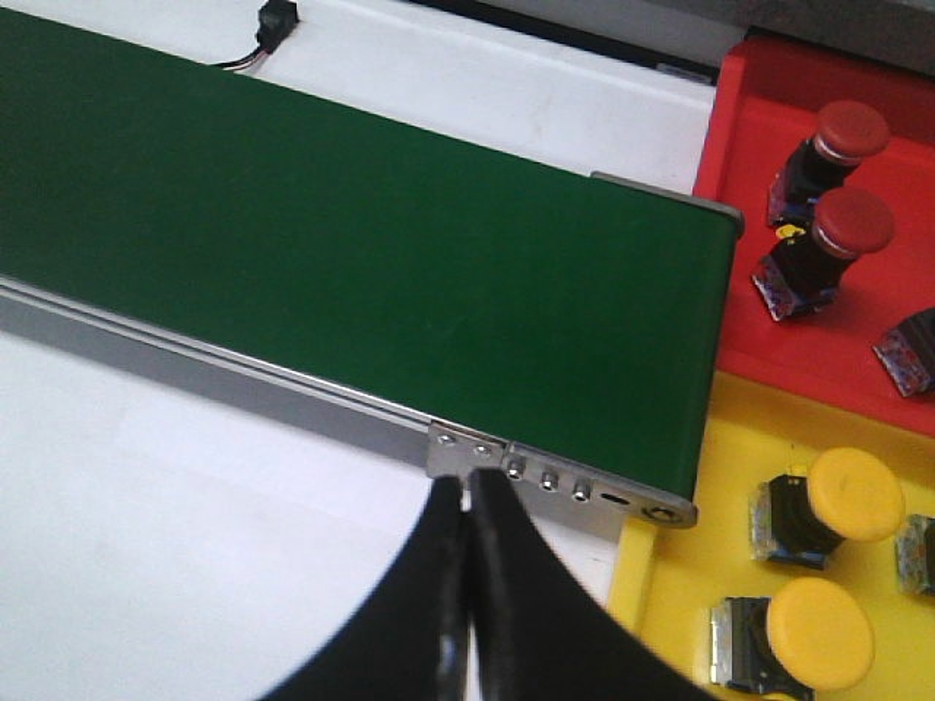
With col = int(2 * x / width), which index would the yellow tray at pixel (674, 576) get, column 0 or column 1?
column 1

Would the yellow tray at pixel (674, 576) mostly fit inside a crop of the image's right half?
yes

